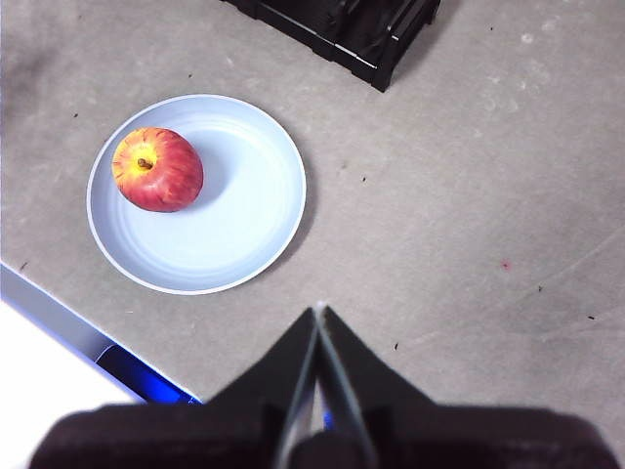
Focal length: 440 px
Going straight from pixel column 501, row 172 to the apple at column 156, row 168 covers thirty-three centimetres.
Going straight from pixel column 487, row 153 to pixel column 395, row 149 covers nine centimetres.
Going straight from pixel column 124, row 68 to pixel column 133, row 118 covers nine centimetres.
